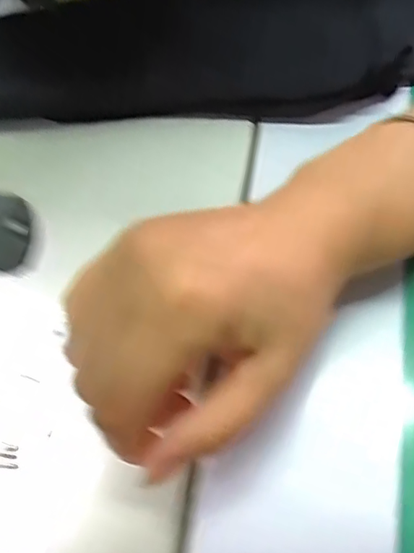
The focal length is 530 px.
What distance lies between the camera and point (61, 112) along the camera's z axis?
306 millimetres

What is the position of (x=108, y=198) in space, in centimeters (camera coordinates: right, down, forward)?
(-5.3, -4.1, 30.1)

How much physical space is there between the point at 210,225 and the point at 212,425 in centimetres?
7.1

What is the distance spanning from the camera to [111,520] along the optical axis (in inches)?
8.05

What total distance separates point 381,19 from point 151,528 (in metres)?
0.288

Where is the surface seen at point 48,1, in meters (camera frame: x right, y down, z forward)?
(-0.096, -0.167, 0.356)

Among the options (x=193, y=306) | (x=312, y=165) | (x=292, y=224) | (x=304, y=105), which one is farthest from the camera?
(x=304, y=105)

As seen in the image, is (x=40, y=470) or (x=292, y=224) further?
(x=40, y=470)

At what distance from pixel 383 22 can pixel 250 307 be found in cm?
22.0

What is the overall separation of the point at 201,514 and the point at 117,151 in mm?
192

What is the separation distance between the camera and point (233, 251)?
0.175 m

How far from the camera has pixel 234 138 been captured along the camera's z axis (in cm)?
29.3

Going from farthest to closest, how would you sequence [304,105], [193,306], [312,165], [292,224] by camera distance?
[304,105]
[312,165]
[292,224]
[193,306]

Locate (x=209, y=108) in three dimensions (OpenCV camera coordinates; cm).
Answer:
(0.2, -8.7, 28.9)

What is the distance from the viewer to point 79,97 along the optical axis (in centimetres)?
30.3

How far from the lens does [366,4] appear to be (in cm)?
30.9

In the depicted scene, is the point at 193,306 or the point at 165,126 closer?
the point at 193,306

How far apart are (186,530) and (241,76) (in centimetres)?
22.2

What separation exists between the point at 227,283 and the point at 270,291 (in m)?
0.017

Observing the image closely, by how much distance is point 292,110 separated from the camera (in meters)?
0.281

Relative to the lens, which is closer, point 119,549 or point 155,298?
point 155,298

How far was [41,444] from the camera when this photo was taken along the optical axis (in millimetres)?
225

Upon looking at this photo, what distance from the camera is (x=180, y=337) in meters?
0.158
